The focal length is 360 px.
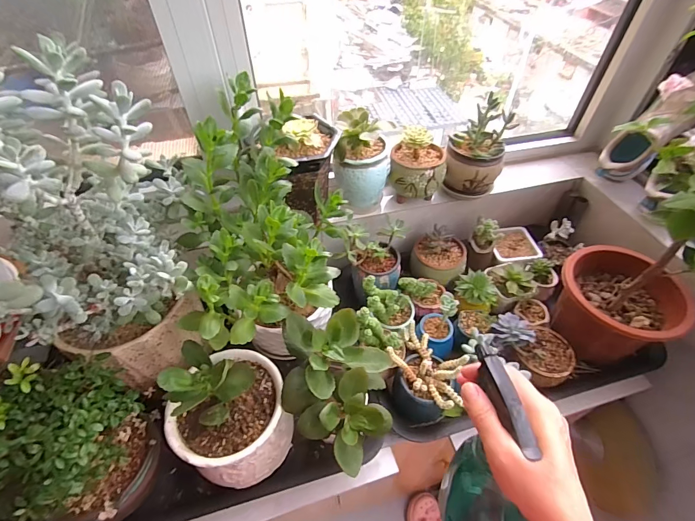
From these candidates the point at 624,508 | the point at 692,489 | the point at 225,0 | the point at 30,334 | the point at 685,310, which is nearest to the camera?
the point at 30,334

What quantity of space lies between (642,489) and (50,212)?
1267mm

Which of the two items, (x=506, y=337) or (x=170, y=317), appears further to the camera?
(x=506, y=337)

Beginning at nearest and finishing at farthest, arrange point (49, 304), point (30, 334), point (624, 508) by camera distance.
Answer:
point (49, 304)
point (30, 334)
point (624, 508)

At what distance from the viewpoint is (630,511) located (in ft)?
2.875

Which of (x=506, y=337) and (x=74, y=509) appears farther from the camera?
(x=506, y=337)

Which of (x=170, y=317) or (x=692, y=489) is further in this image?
(x=692, y=489)

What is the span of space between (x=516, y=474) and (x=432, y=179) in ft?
1.696

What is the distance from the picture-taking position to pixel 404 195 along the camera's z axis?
707mm

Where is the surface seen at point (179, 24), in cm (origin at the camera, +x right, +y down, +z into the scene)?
(-22.3, -31.2, 47.9)

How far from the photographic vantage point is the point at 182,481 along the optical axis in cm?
55.8

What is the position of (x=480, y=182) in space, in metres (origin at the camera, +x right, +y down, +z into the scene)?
(0.257, -0.151, 0.700)

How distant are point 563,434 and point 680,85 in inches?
18.45

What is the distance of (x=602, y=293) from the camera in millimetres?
671

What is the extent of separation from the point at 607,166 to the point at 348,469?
2.487 feet

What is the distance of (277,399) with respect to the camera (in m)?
0.488

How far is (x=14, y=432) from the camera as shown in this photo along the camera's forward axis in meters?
0.362

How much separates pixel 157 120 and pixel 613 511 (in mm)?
1573

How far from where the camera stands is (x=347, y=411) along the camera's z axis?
457mm

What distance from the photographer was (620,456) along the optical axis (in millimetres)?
879

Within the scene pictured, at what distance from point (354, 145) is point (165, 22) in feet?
1.035

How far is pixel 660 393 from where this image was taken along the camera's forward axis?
771mm

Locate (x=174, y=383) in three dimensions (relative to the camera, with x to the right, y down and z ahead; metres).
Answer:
(-0.202, 0.143, 0.423)
